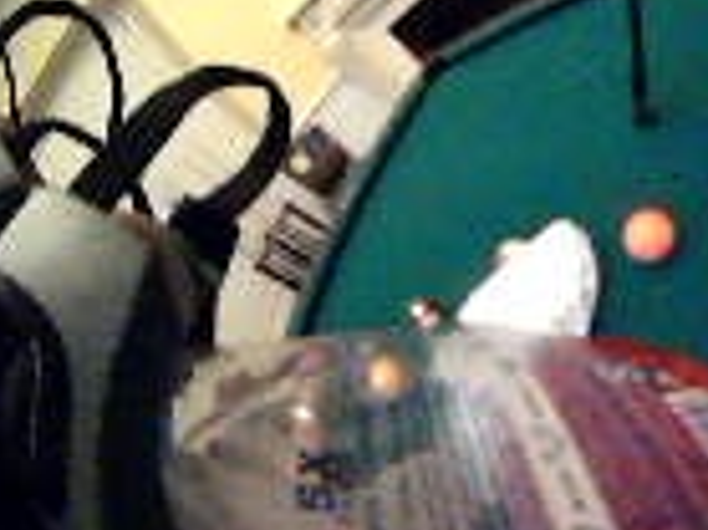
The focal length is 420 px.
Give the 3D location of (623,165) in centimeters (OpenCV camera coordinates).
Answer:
(34.6, -12.4, 45.2)

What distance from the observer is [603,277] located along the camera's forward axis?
0.429 meters

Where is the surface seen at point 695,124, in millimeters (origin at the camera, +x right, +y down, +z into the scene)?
(412, -164, 370)

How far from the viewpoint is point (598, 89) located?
0.556 metres

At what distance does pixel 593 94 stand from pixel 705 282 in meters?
0.407

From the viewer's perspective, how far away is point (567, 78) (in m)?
0.639

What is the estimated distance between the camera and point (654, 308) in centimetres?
35.5

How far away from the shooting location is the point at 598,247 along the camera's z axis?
17.65 inches

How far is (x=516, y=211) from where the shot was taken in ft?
1.996

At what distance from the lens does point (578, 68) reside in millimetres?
621

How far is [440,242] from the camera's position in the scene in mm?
755

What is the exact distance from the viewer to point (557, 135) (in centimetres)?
60.0

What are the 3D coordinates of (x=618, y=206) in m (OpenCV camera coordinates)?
(0.321, -0.065, 0.440)
